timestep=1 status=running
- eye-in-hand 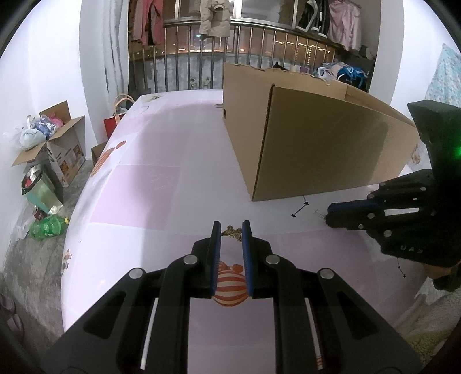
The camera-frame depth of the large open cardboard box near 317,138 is 5.3 inches.
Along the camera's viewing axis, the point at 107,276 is 4.2 inches out.
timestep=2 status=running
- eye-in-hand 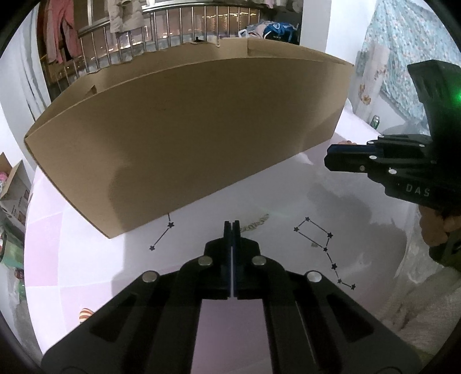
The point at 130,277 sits 4.2 inches from the camera.
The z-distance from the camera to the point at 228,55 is 10.2 inches.
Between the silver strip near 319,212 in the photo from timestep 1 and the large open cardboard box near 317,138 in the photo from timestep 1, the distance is 3.2 inches.
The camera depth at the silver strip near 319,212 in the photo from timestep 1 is 6.8 inches.
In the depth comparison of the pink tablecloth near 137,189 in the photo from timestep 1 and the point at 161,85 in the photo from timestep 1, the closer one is the pink tablecloth near 137,189 in the photo from timestep 1.
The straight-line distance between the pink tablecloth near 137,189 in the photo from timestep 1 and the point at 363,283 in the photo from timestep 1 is 10.1 inches.
